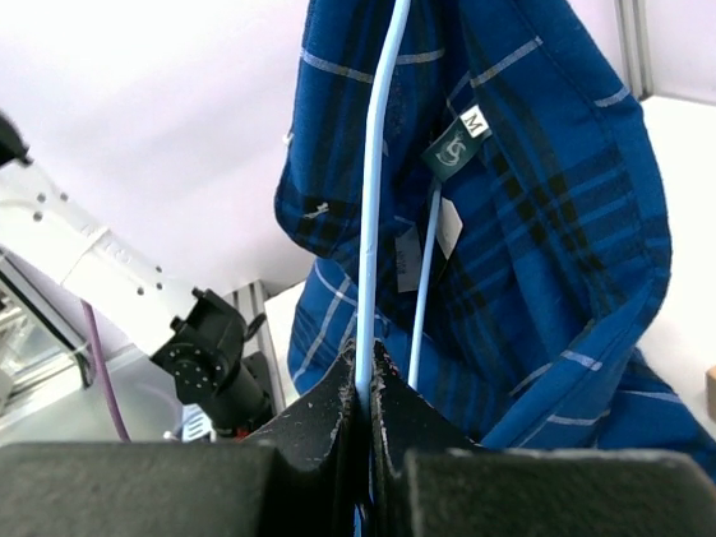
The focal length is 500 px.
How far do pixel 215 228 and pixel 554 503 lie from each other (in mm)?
783

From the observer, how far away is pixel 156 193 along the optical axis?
732mm

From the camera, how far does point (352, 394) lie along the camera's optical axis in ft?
0.336

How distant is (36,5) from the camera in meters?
0.599

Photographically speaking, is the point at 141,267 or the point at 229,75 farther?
the point at 229,75

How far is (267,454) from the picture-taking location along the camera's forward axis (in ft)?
0.112

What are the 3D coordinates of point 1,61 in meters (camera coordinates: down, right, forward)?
(-0.246, -0.424, 0.614)

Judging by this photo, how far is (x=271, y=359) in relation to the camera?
63.3 centimetres

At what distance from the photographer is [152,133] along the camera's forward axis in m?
0.696

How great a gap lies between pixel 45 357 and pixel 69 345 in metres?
0.190

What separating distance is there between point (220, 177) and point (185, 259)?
14.1 cm

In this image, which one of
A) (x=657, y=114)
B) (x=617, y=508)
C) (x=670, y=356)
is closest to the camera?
(x=617, y=508)

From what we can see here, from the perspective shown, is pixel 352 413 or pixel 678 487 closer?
pixel 678 487

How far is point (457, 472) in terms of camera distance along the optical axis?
3.3cm

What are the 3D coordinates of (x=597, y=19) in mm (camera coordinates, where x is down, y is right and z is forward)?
(-394, 380, 782)

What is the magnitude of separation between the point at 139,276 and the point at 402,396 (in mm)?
412

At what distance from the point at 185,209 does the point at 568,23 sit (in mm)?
685

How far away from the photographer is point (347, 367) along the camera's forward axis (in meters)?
0.119

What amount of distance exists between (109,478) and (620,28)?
969mm

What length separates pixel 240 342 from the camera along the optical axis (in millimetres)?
509

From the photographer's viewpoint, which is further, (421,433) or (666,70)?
(666,70)

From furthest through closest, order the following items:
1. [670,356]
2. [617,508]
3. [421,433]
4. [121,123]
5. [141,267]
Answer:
[121,123]
[141,267]
[670,356]
[421,433]
[617,508]

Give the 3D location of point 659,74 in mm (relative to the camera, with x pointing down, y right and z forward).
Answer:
(-318, 493, 803)
